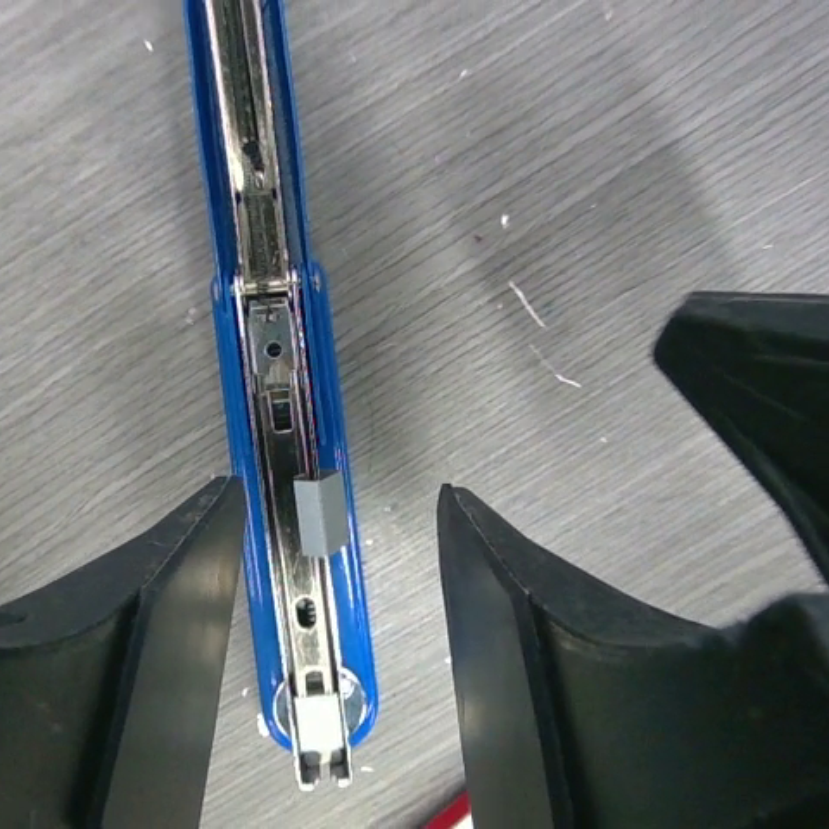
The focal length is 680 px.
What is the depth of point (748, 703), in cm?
4.1
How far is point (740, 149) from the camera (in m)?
0.196
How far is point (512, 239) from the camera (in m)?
0.196
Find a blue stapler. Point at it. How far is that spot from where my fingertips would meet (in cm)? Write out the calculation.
Where the fingertips would meet: pixel (337, 494), depth ≈ 14.9 cm
Blue stapler: pixel (272, 311), depth ≈ 16.9 cm
Ahead = object depth - fingertip depth = 16.9 - 14.9 = 2.0 cm
Right of the fingertips ≈ -1.7 cm
Down from the fingertips ≈ -4.3 cm
Total distance = sqrt(ahead^2 + right^2 + down^2) = sqrt(2.0^2 + (-1.7)^2 + (-4.3)^2) = 5.0 cm
